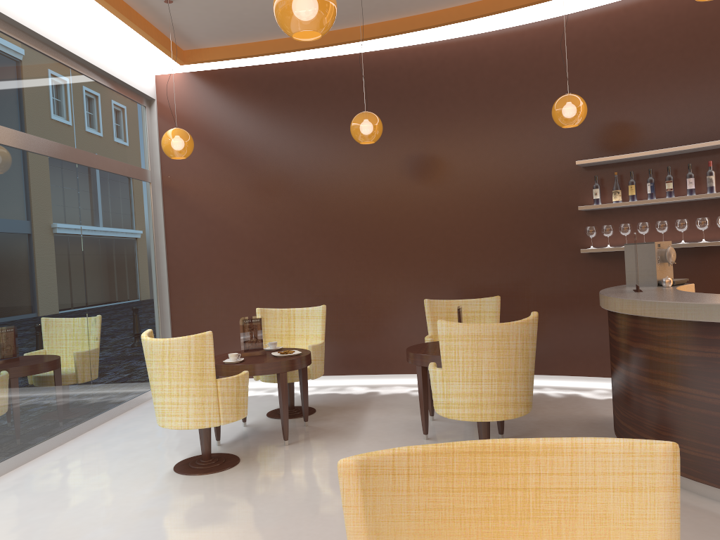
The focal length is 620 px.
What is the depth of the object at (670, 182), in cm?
575.6
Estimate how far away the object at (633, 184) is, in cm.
596.4
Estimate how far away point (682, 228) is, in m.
5.64
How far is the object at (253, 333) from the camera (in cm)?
528.9
